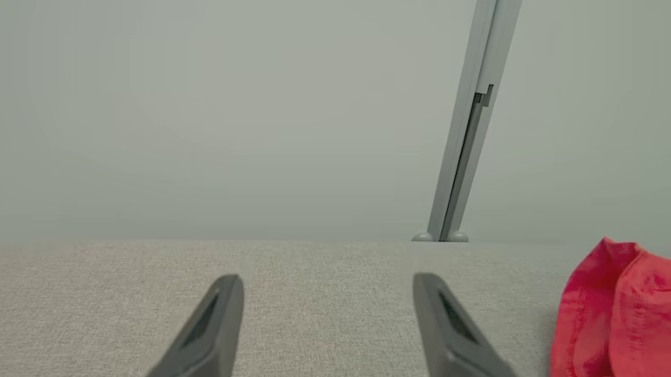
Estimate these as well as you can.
Input: Could you check which is nearer to the camera, the point at column 240, row 67 or the point at column 317, row 221?
Output: The point at column 240, row 67
Input: Estimate how far from the lens the point at column 471, row 34 is. A rough figure will do.
Output: 67 centimetres
Input: The point at column 121, row 354 to the point at column 511, row 94, how far? A rough figure will do.
Output: 67 centimetres
Input: Where along the depth axis is the point at column 180, row 155, counting from the camera? A rough figure will do.
Output: 68 centimetres
